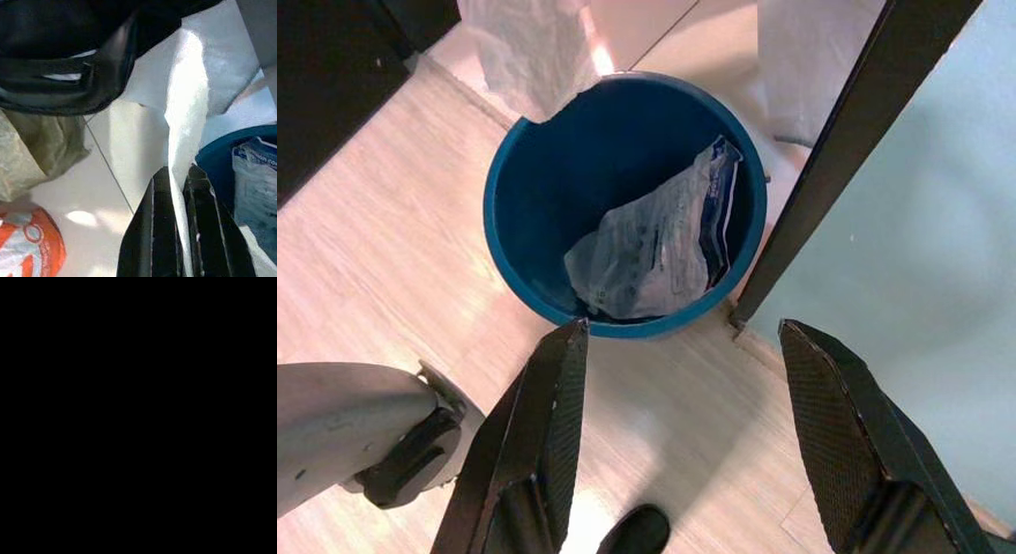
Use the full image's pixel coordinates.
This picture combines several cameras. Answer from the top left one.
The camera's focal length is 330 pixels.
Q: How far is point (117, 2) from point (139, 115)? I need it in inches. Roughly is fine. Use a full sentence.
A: From point (117, 2) to point (139, 115) it is 22 inches.
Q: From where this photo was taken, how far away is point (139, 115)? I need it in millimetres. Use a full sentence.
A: In this image, the depth of point (139, 115) is roughly 923 millimetres.
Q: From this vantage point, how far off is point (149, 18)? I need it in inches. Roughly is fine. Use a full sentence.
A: Measured from the camera, point (149, 18) is 15 inches away.
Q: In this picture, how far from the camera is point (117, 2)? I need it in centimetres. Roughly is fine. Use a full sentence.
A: Relative to the camera, point (117, 2) sits at a depth of 36 centimetres.
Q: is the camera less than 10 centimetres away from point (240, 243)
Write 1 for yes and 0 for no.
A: 1
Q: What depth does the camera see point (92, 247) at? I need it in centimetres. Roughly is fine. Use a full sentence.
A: In camera coordinates, point (92, 247) has a depth of 89 centimetres.
